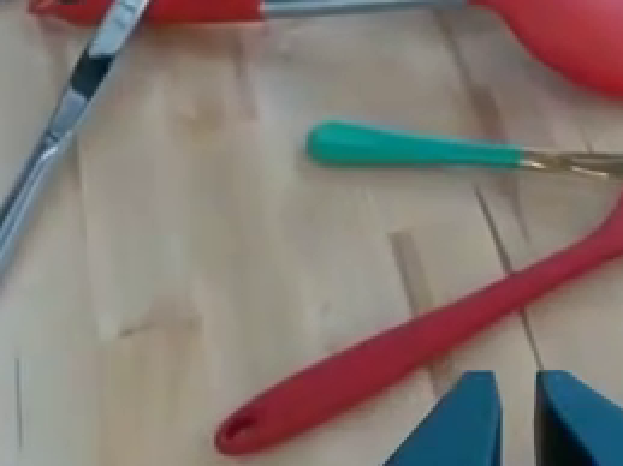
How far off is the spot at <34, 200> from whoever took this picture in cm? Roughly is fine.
39

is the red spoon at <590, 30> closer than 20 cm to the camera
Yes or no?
no

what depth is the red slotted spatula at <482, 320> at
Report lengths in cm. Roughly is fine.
31

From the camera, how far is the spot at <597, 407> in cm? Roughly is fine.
9

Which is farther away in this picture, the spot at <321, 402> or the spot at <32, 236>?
spot at <32, 236>

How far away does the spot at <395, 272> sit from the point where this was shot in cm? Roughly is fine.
34

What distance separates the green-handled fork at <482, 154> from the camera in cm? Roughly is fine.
34

